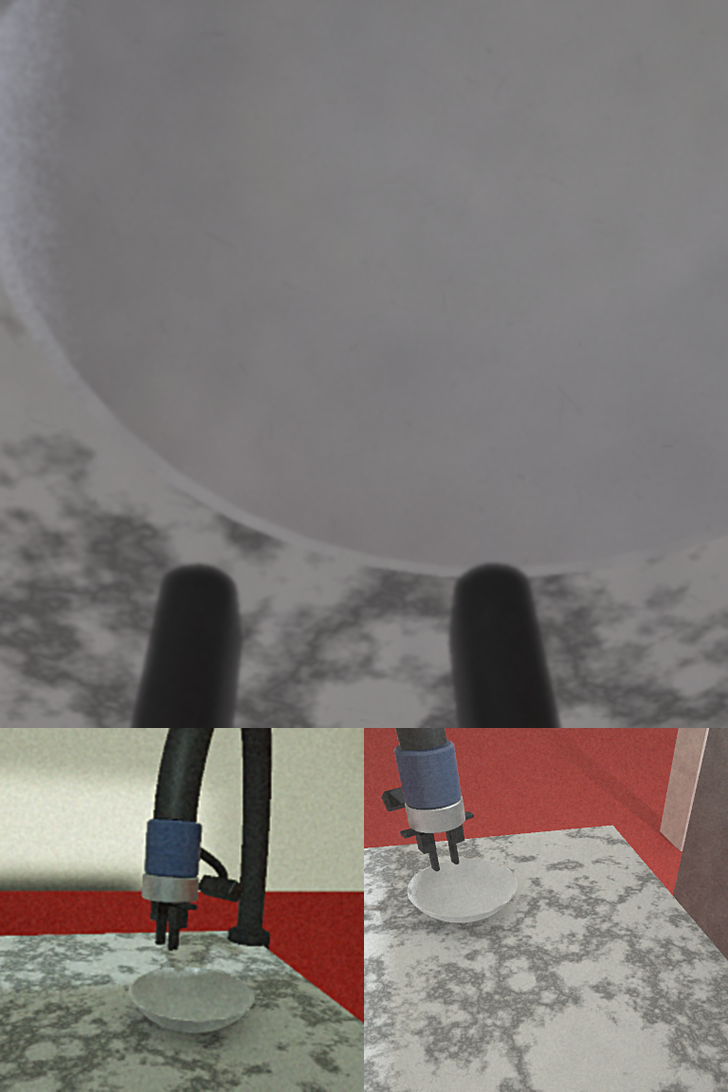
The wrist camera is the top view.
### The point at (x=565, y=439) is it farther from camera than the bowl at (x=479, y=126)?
Yes.

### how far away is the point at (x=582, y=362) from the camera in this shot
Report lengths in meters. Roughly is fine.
0.18

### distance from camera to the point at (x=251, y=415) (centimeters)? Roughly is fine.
16

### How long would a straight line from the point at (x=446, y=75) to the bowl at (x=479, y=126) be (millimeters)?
11

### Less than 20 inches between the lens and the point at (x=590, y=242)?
Yes.

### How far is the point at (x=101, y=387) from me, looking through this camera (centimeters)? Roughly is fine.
14

